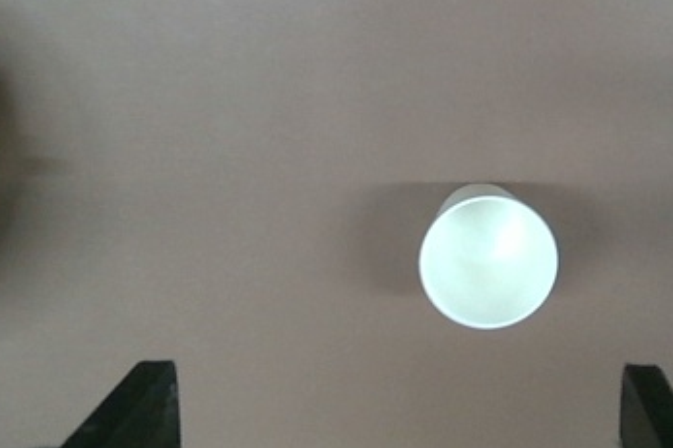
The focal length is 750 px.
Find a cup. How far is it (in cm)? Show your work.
Position in the image: (499, 291)
Edges: (458, 322), (519, 201)
Size in the image = √((519 − 458)² + (322 − 201)²) = 136 px
Actual size ≈ 7.6 cm
Distance = focal length × actual size ÷ size in the image = 750 × 7.6 ÷ 136 = 41.9 cm
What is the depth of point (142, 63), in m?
0.489
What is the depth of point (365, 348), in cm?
51.7
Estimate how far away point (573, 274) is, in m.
0.511
